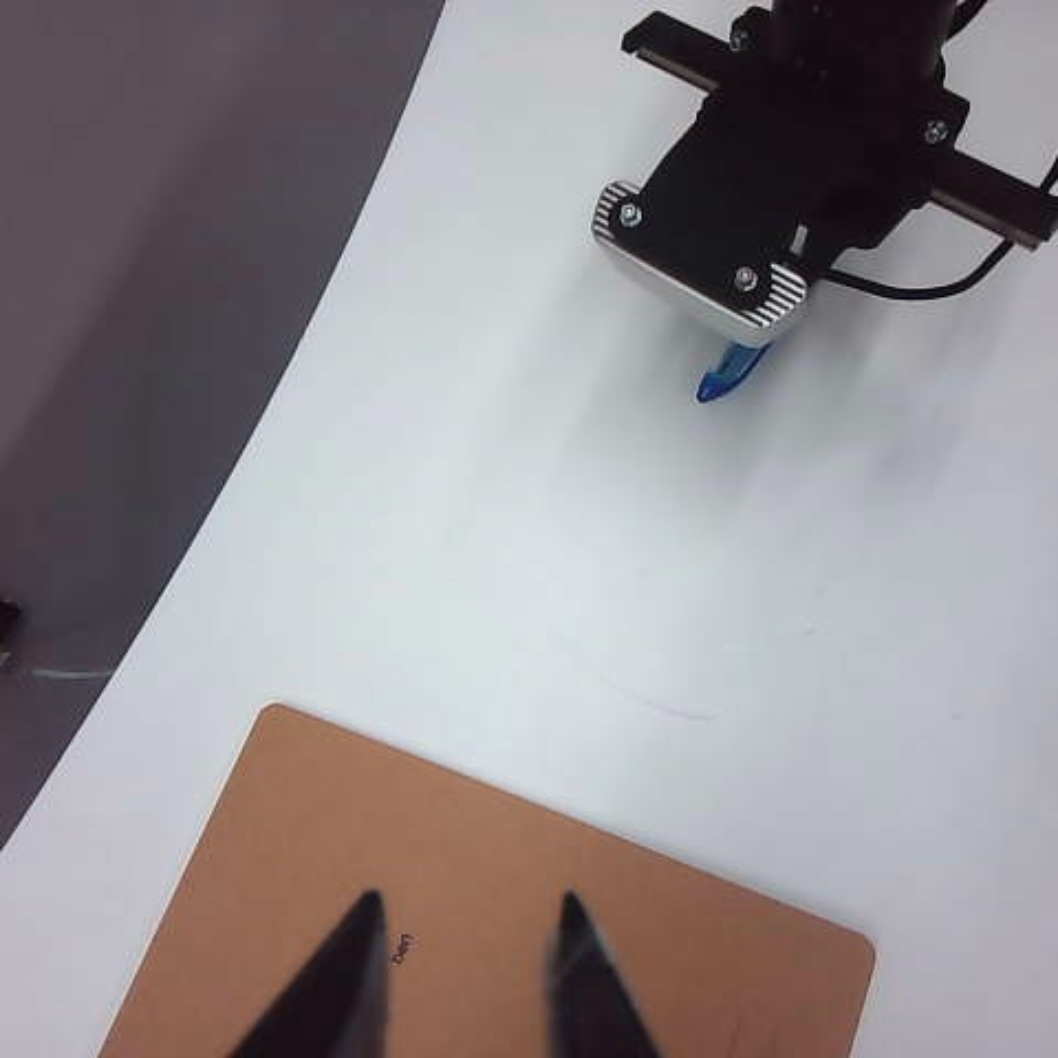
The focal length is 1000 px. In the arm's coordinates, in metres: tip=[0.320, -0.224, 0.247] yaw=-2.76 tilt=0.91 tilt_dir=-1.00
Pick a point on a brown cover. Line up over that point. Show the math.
Brown cover: at (329, 814)
Where the gripper would land: (720, 936)
Gap right in the picture ≈ -0.150 m
Gap up in the picture ≈ 0.041 m
Picture right, in the arm's axes = (cos(yaw), sin(yaw)) = (cos(-2.76), sin(-2.76)) = (-0.928, -0.372)
Picture up, in the arm's axes = (-sin(yaw), cos(yaw)) = (0.372, -0.928)
Move = gap right × picture right + gap up × picture up = -0.150 × (-0.928, -0.372) + 0.041 × (0.372, -0.928) = (0.154, 0.018) m
New position = tip + move = (0.320, -0.224) + (0.154, 0.018) = (0.474, -0.206) m
Length of the move = √(0.154² + 0.018²) = 0.155 m
Lined up already (within 0.02 m)? 0.155 ≥ 0.02, so no
